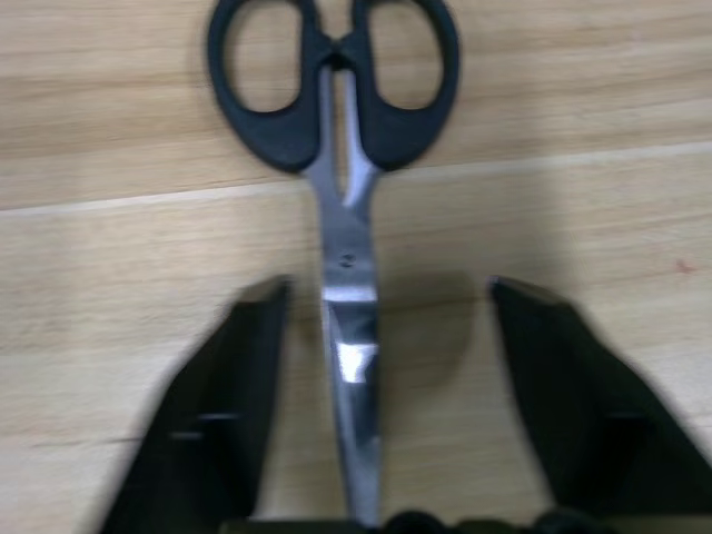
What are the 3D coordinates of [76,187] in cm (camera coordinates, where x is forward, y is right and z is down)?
(11.9, -7.6, -2.2)

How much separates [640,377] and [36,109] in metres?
0.16

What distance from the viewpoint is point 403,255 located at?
11.9cm

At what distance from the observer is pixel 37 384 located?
111mm

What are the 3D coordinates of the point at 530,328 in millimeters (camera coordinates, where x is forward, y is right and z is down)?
(88, 35, 12)

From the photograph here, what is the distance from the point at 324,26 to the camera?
0.12 metres

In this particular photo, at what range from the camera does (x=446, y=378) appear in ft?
0.37

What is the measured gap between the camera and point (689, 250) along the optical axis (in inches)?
4.94

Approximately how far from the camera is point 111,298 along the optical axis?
11.5cm

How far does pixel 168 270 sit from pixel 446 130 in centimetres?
8.6

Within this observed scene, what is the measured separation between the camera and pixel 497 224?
123mm

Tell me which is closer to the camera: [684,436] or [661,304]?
[684,436]

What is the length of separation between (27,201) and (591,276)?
0.16m

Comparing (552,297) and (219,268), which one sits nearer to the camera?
(552,297)

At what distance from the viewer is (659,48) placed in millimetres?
133

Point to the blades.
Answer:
(347, 334)

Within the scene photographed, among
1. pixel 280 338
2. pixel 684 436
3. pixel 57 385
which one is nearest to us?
pixel 684 436

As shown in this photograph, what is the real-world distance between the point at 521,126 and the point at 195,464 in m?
0.12
